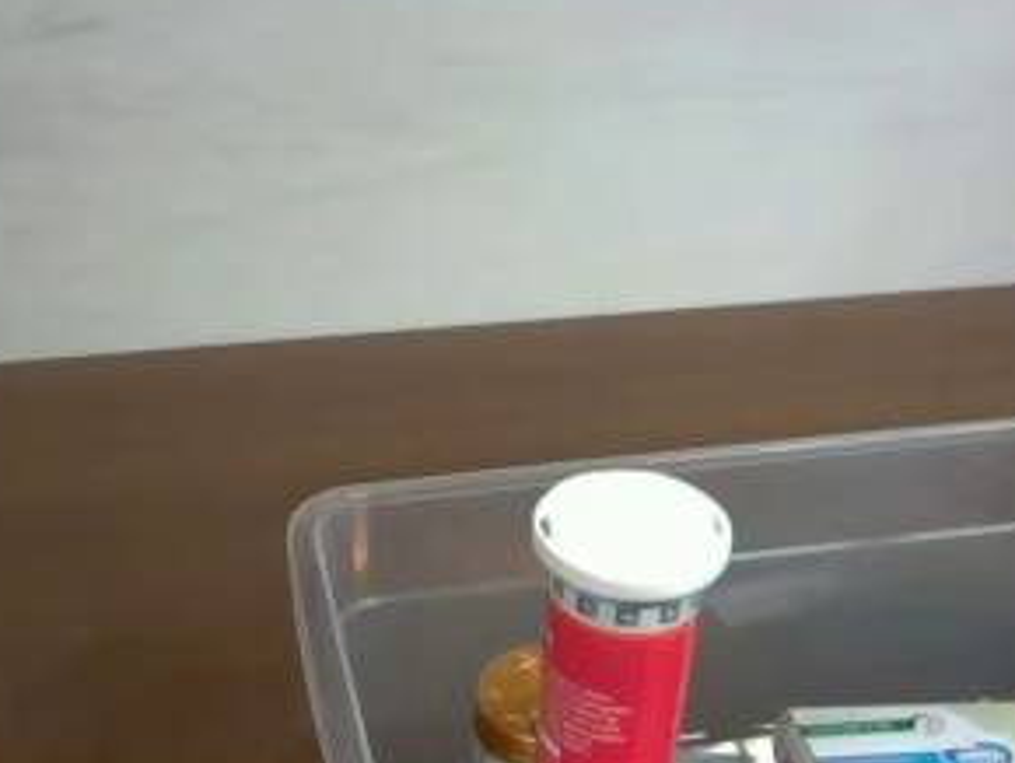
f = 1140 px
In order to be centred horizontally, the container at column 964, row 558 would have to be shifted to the left.
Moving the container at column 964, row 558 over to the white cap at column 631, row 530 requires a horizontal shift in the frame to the left.
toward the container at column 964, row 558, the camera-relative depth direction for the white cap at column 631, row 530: farther
